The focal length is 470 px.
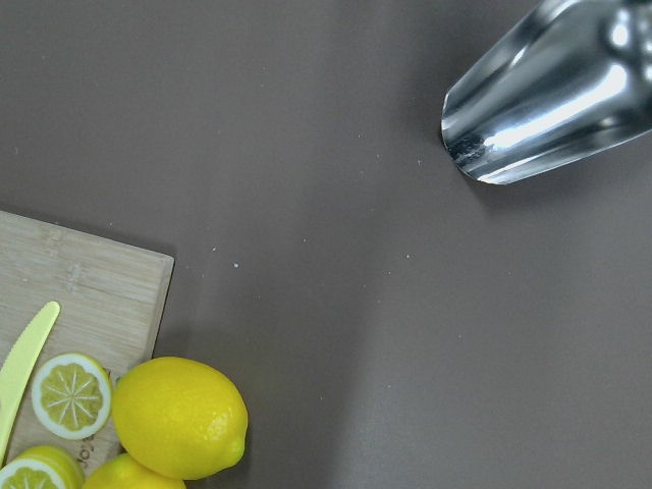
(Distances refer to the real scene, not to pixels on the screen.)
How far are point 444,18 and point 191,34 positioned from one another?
17.9 centimetres

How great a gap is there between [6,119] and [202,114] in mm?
158

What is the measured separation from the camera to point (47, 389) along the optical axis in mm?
327

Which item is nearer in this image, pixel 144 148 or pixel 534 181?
pixel 534 181

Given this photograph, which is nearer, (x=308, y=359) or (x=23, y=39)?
(x=308, y=359)

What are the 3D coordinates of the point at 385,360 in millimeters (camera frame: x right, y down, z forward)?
(39, 79, 317)

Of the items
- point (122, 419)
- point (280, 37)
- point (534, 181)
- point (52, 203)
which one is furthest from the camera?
point (52, 203)

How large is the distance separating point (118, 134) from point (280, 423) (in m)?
0.239

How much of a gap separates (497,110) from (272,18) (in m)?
0.168

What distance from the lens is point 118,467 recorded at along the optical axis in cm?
29.0

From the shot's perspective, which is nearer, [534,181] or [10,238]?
[534,181]

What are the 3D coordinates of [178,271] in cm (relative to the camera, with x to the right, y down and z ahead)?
(-10.7, 2.0, 33.8)

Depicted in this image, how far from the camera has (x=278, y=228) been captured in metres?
0.329

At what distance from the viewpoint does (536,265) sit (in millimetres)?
305

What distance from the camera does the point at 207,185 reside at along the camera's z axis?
0.337 metres

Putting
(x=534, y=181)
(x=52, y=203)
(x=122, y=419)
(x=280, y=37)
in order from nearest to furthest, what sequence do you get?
(x=122, y=419), (x=534, y=181), (x=280, y=37), (x=52, y=203)

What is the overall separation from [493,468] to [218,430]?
0.585 feet

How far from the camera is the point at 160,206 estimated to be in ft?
1.120

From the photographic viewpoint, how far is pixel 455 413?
31.0 centimetres

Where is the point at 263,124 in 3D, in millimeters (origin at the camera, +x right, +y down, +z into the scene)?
(-45, -83, 332)

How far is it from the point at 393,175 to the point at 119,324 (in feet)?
0.704

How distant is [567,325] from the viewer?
0.990ft

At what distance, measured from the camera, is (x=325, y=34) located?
32.7cm
